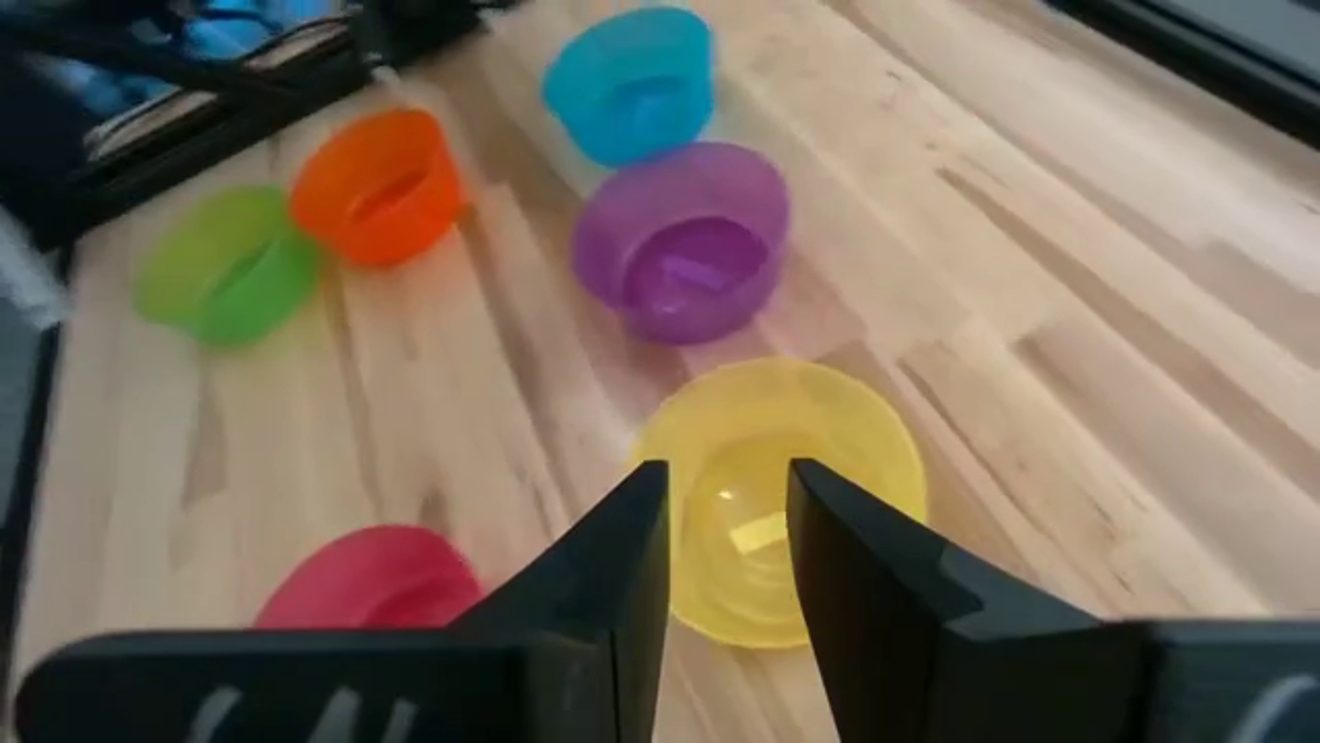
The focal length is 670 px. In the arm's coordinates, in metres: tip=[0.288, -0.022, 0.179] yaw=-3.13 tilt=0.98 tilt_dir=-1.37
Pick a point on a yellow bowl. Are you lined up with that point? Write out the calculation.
Yellow bowl: at (772, 411)
Spot straight below the gripper: (830, 681)
Gap right in the image ≈ -0.012 m
Gap up in the image ≈ 0.117 m
Image right, in the arm's axes = (cos(yaw), sin(yaw)) = (cos(-3.13), sin(-3.13)) = (-1.000, -0.012)
Image up, in the arm's axes = (-sin(yaw), cos(yaw)) = (0.012, -1.000)
Move = gap right × image right + gap up × image up = -0.012 × (-1.000, -0.012) + 0.117 × (0.012, -1.000) = (0.013, -0.117) m
Target = tip + move = (0.288, -0.022) + (0.013, -0.117) = (0.301, -0.139) m
Distance to move = √(0.013² + (-0.117)²) = 0.118 m
Lined up (within 0.02 m)? 0.118 ≥ 0.02, so no
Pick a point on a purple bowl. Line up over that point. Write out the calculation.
Purple bowl: at (681, 234)
Spot straight below the gripper: (830, 681)
Gap right in the image ≈ -0.055 m
Gap up in the image ≈ 0.246 m
Image right, in the arm's axes = (cos(yaw), sin(yaw)) = (cos(-3.13), sin(-3.13)) = (-1.000, -0.012)
Image up, in the arm's axes = (-sin(yaw), cos(yaw)) = (0.012, -1.000)
Move = gap right × image right + gap up × image up = -0.055 × (-1.000, -0.012) + 0.246 × (0.012, -1.000) = (0.058, -0.245) m
Target = tip + move = (0.288, -0.022) + (0.058, -0.245) = (0.346, -0.267) m
Distance to move = √(0.058² + (-0.245)²) = 0.252 m
Lined up already (within 0.02 m)? 0.252 ≥ 0.02, so no
